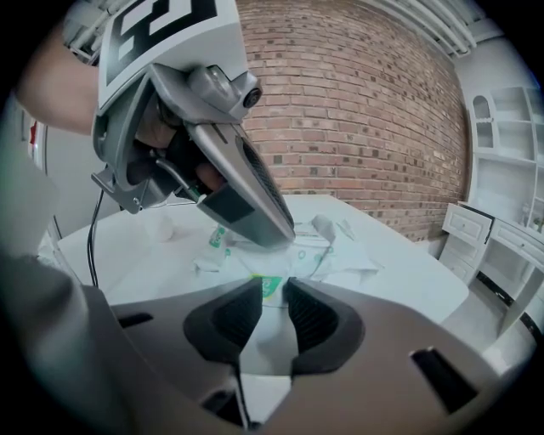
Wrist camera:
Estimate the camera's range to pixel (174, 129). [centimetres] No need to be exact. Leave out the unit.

5

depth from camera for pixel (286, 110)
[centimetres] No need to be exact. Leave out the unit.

50

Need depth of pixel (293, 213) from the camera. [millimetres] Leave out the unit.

343

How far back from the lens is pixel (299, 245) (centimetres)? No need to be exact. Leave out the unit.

12

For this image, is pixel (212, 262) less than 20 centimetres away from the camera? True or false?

True

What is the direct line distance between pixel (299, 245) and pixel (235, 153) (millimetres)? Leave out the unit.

91

